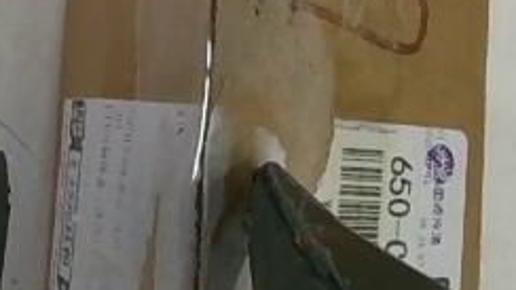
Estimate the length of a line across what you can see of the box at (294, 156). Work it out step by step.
True size ≈ 9.2 cm
Edge pixels: (59, 139), (481, 170)
Size in pixels = √((481 - 59)² + (170 - 139)²) = 423 px
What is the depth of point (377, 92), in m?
0.166
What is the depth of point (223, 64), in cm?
15.1
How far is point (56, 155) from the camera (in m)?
0.209
